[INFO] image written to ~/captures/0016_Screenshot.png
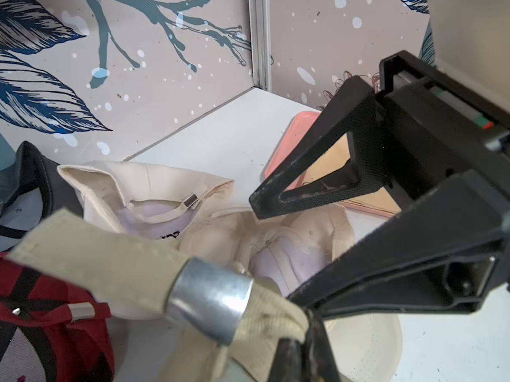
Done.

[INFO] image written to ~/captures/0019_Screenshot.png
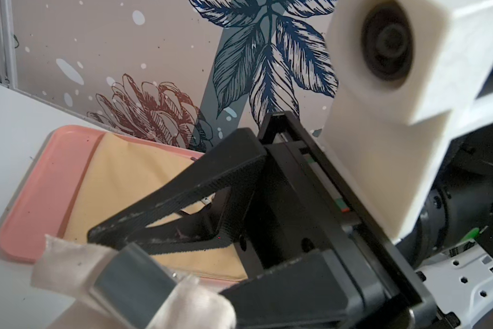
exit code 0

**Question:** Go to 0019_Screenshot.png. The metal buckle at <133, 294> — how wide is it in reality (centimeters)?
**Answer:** The physical width of the metal buckle at <133, 294> comes out to 2.0 cm.

